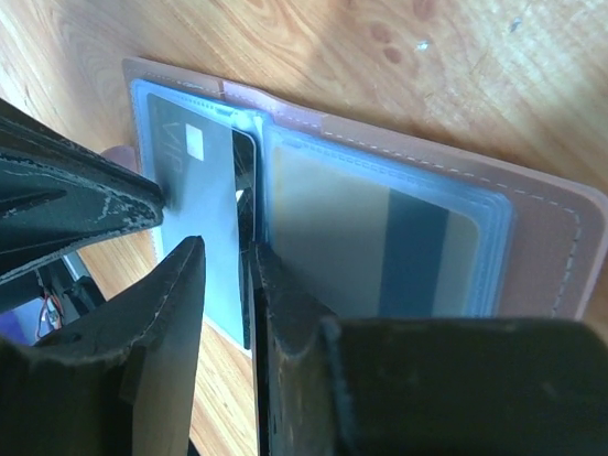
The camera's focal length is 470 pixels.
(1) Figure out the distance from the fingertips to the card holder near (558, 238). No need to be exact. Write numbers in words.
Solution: ninety-two millimetres
